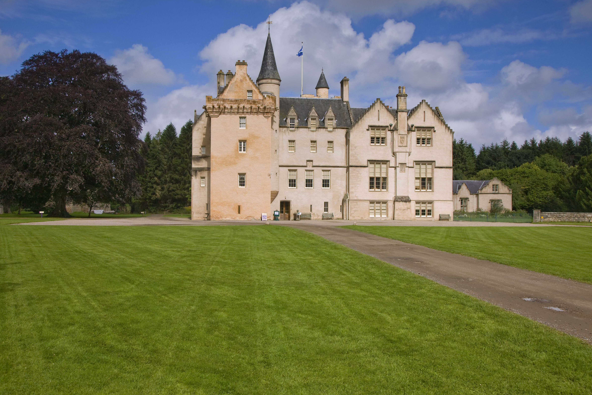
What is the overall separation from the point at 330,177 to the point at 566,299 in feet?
141

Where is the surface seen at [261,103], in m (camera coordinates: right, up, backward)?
(-3.59, 9.75, -45.69)

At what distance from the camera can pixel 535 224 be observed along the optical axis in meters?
45.3

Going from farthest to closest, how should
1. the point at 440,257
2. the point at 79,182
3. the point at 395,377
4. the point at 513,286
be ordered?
the point at 79,182 → the point at 440,257 → the point at 513,286 → the point at 395,377

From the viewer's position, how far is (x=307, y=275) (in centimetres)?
1238

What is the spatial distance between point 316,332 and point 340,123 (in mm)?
48091

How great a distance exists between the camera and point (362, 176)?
52.5 m

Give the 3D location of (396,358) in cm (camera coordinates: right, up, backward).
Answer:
(148, -237, -655)

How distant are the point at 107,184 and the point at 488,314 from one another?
40238mm

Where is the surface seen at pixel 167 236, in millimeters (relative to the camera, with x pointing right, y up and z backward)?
(-6626, -2006, -22598)

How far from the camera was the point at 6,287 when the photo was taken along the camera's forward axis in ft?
32.3

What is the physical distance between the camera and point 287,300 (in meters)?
9.58

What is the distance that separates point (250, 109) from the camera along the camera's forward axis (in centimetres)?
4582

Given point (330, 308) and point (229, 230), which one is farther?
point (229, 230)

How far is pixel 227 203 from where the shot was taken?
45.7 metres

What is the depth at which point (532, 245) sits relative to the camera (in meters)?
22.4

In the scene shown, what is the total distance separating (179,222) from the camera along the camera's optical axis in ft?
133

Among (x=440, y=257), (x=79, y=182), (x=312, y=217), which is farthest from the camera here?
(x=312, y=217)

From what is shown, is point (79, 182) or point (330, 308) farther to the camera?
point (79, 182)

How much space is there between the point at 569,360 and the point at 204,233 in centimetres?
2110

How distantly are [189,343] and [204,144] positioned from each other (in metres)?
45.9

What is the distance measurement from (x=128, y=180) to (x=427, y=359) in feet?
145

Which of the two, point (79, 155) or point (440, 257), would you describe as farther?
point (79, 155)
